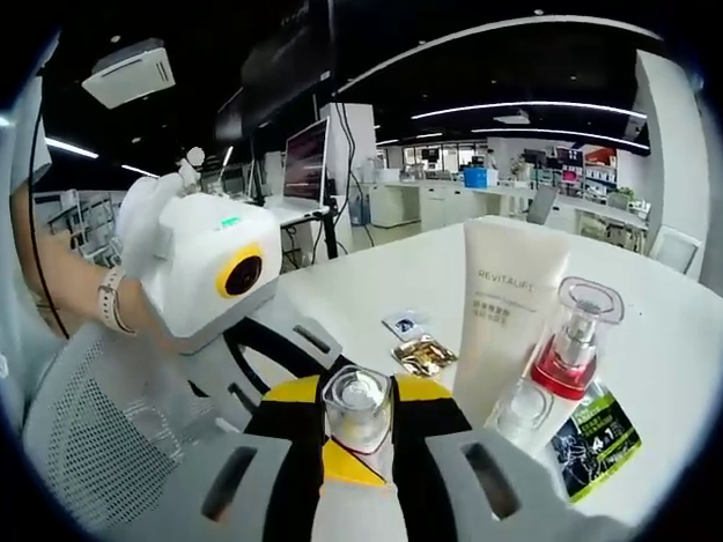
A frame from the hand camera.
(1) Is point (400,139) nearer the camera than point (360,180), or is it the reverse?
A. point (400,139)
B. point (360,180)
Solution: B. point (360,180)
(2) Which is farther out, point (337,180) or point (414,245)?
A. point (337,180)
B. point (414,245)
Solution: A. point (337,180)
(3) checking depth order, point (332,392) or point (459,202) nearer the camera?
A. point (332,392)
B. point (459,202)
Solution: A. point (332,392)
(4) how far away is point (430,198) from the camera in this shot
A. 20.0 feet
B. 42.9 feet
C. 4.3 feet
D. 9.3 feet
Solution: D. 9.3 feet
